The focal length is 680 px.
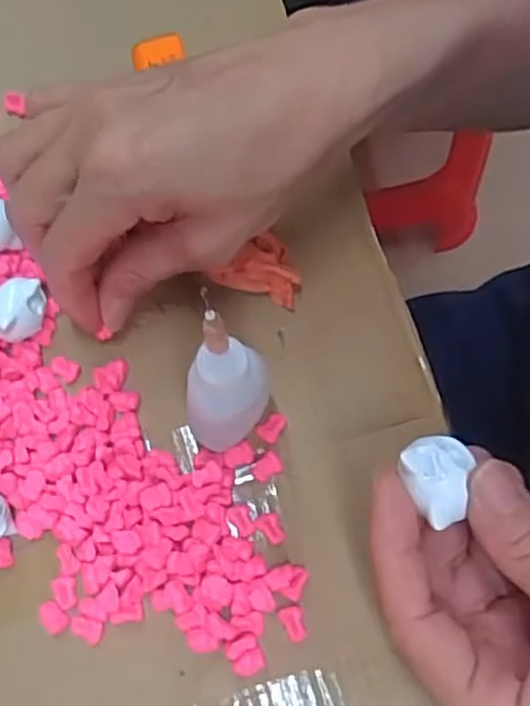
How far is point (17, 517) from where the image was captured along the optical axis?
0.809 feet

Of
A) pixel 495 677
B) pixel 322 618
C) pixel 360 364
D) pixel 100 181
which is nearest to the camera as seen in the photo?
pixel 495 677

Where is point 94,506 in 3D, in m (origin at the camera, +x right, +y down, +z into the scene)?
(-0.063, 0.057, 0.242)

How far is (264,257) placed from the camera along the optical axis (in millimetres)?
277

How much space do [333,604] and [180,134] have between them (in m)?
0.166

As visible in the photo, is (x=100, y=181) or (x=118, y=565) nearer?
(x=100, y=181)

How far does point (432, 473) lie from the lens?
0.665ft

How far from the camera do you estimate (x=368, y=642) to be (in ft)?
0.765

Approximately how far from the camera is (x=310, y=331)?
27.9 cm

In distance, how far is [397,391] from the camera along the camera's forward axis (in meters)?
0.269

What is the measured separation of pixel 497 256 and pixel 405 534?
950 millimetres

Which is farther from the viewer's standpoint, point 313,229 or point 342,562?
point 313,229

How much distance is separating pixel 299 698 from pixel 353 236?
0.179 m

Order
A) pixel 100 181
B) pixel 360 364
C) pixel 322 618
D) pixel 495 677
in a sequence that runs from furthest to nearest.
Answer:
pixel 360 364, pixel 322 618, pixel 100 181, pixel 495 677

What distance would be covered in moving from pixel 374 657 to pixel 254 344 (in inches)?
4.94

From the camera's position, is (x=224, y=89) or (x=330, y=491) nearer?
(x=224, y=89)

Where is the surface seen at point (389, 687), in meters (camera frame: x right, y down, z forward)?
(0.043, 0.115, 0.228)

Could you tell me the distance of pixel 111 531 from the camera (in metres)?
0.239

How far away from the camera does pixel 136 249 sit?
24.7cm

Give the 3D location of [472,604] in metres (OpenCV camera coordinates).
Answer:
(0.067, 0.082, 0.220)

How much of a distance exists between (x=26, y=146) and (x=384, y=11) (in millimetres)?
130

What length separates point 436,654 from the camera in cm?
18.8

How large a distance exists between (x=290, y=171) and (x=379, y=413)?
0.319ft
